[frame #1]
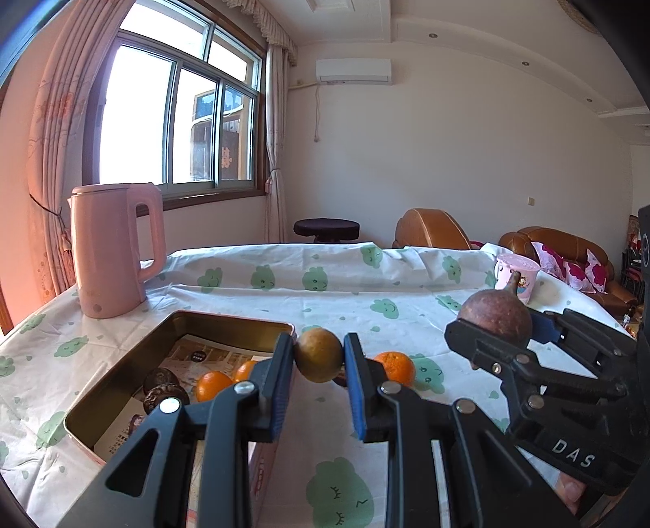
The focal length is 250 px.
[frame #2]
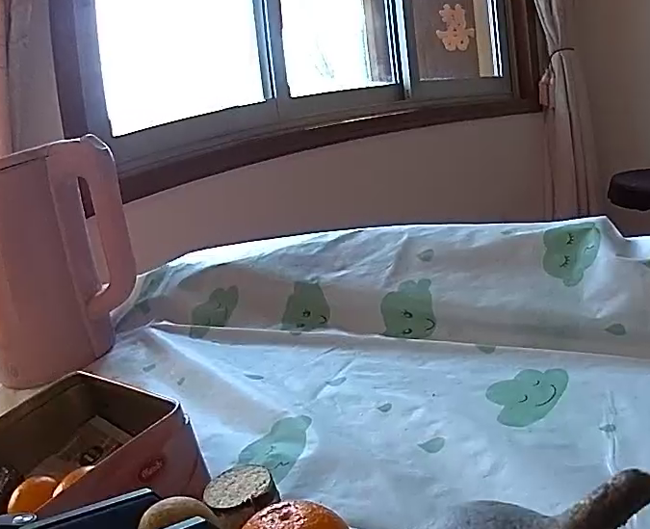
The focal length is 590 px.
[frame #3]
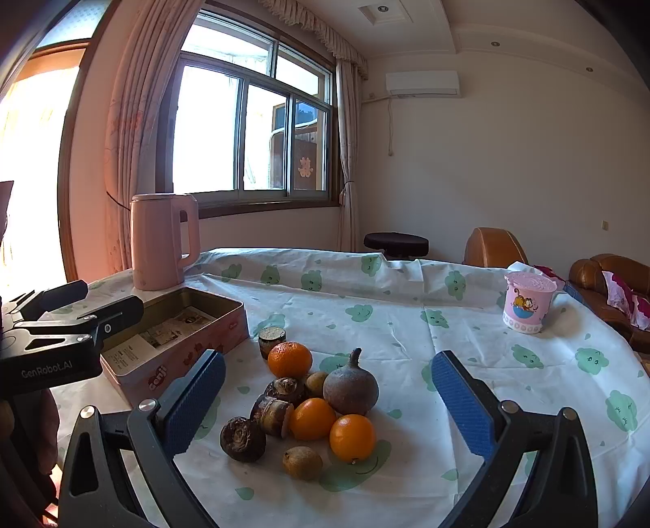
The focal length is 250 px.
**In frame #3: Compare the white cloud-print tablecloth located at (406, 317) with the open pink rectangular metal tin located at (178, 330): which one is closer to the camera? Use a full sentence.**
From the camera's viewpoint, the closer of the white cloud-print tablecloth located at (406, 317) and the open pink rectangular metal tin located at (178, 330) is the open pink rectangular metal tin.

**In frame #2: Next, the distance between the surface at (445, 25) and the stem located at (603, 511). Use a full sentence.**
The distance separating the surface at (445, 25) and the stem located at (603, 511) is roughly 2.261 meters.

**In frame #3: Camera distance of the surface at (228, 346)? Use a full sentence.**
The surface at (228, 346) sits 0.291 meters from the camera.

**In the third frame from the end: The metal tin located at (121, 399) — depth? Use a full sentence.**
Measured from the camera, the metal tin located at (121, 399) is 0.157 meters away.

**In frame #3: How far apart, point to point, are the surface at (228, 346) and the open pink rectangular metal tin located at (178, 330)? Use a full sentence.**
A string stretched from the surface at (228, 346) to the open pink rectangular metal tin located at (178, 330) would measure 0.109 meters.

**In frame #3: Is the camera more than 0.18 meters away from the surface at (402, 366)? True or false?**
true

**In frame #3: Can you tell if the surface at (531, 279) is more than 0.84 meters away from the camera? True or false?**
false

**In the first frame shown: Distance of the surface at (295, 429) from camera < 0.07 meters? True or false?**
false

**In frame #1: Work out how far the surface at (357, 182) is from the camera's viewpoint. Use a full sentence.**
The surface at (357, 182) is at a depth of 2.406 meters.

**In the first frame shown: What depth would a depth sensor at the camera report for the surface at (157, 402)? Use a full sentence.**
The depth at the surface at (157, 402) is 0.149 meters.

